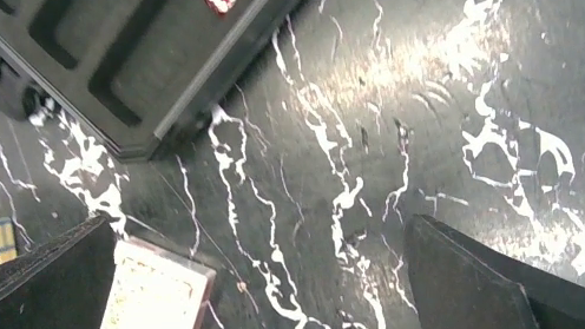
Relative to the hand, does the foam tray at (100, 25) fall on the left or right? Left.
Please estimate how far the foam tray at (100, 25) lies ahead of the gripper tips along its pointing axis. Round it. 18 cm.
